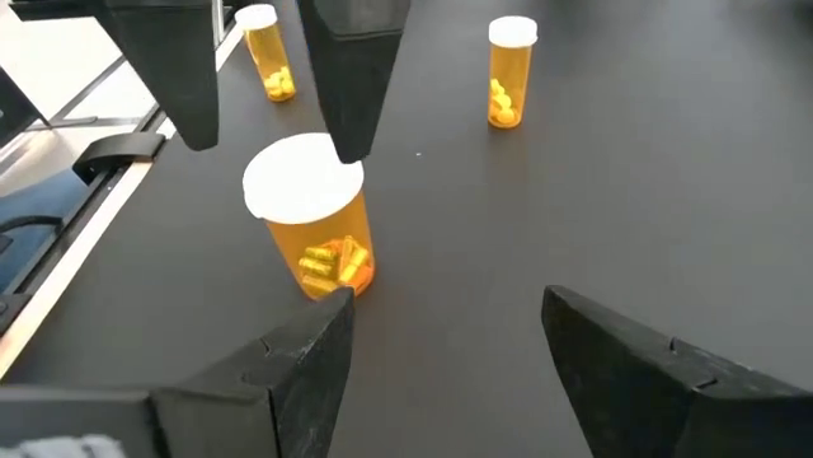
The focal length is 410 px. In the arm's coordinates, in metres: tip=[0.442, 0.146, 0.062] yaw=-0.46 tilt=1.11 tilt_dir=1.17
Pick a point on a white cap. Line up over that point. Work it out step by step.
White cap: pixel (300, 185)
Where the gripper would land: (454, 399)
Offset right in the picture ~ -0.052 m
Offset up in the picture ~ 0.056 m
Picture right, in the arm's axes = (cos(yaw), sin(yaw)) = (cos(-0.46), sin(-0.46)) = (0.896, -0.444)
Picture up, in the arm's axes = (-sin(yaw), cos(yaw)) = (0.444, 0.896)
Move = offset right * picture right + offset up * picture up = -0.052 * (0.896, -0.444) + 0.056 * (0.444, 0.896) = (-0.022, 0.073) m
New position = tip + move = (0.442, 0.146) + (-0.022, 0.073) = (0.420, 0.219) m
Distance to move = sqrt((-0.022)**2 + 0.073**2) = 0.076 m
Lined up before moving (within 0.02 m)? 0.076 >= 0.02, so no
